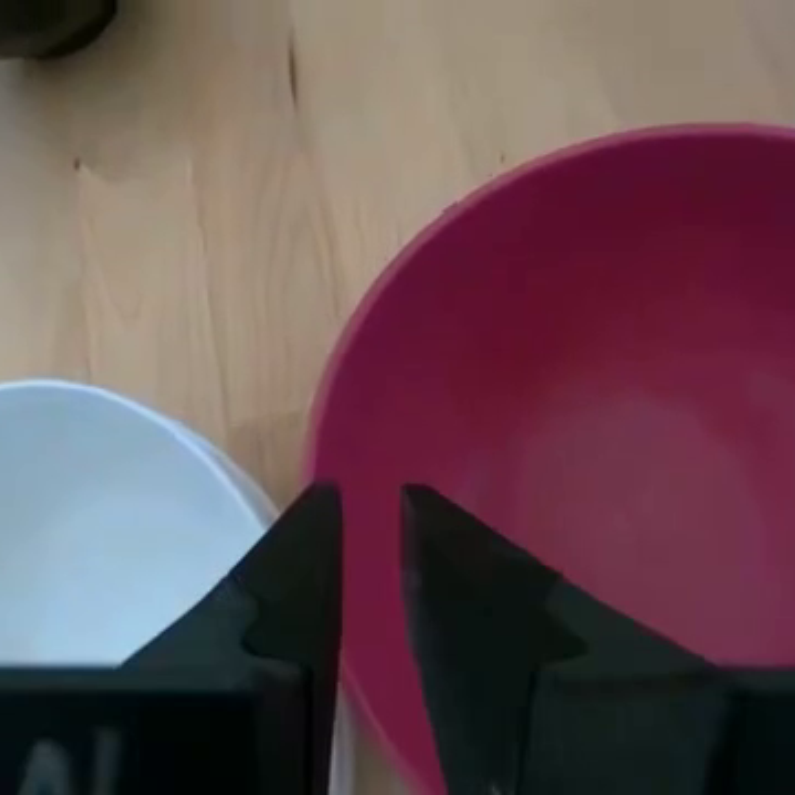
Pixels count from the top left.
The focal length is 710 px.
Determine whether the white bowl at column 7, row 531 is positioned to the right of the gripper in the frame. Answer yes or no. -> no
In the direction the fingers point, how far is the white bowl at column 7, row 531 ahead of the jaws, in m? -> 0.089
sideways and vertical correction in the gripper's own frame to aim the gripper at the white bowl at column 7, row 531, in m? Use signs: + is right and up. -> (-0.102, -0.056)
